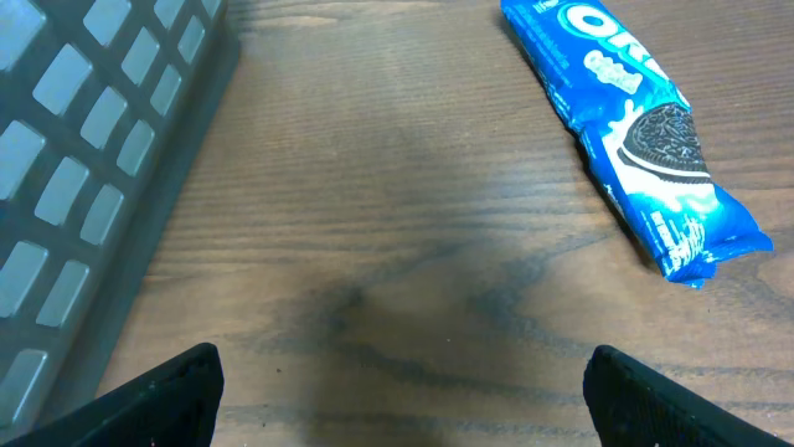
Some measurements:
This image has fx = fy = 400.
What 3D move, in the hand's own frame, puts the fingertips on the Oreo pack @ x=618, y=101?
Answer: right by 10.8 cm / up by 4.0 cm / forward by 13.4 cm
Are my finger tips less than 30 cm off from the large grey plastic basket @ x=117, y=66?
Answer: yes
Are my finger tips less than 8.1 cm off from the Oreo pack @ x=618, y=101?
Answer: no
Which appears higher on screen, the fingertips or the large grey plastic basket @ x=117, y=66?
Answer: the large grey plastic basket @ x=117, y=66
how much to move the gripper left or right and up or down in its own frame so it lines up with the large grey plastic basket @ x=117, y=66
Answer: left by 12.0 cm / up by 5.8 cm
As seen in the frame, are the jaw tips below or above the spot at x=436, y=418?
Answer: above
